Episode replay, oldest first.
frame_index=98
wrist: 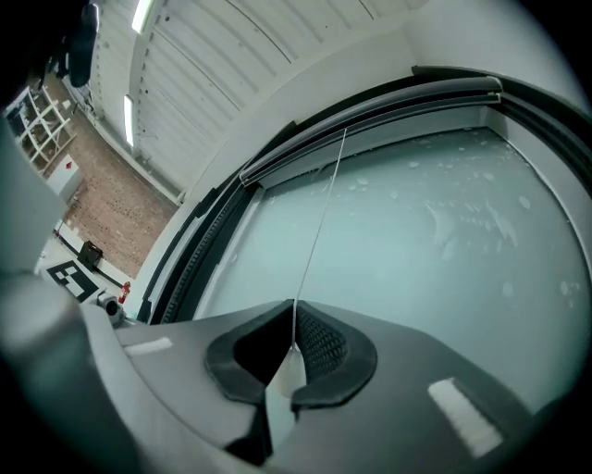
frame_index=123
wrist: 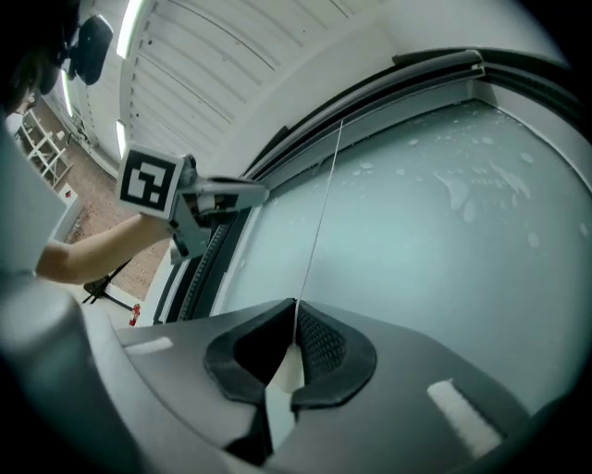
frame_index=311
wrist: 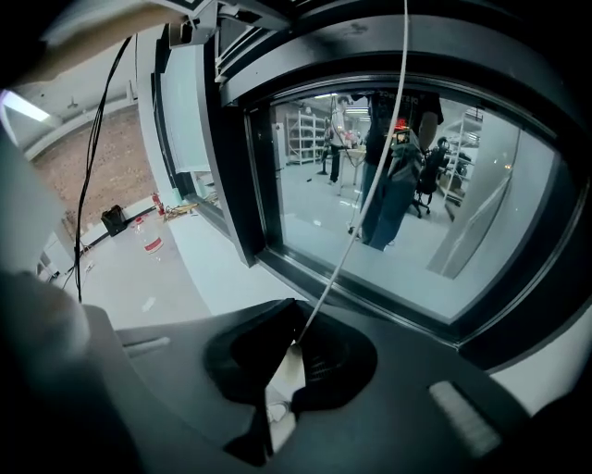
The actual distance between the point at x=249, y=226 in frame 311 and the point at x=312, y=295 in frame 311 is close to 402mm.
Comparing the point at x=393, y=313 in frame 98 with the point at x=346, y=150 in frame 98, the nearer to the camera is the point at x=393, y=313 in frame 98.
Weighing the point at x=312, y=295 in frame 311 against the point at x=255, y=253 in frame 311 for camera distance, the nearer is the point at x=312, y=295 in frame 311.
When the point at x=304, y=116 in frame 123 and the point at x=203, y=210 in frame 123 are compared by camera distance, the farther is the point at x=304, y=116 in frame 123.
